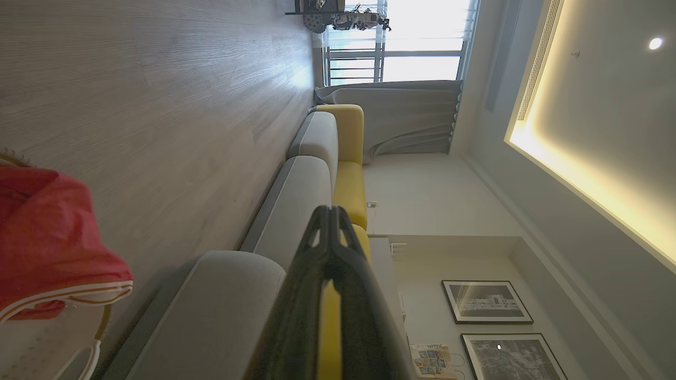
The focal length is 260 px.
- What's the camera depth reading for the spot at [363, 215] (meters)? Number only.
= 2.22
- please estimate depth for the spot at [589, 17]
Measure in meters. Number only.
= 2.22
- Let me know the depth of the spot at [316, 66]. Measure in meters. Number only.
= 3.53
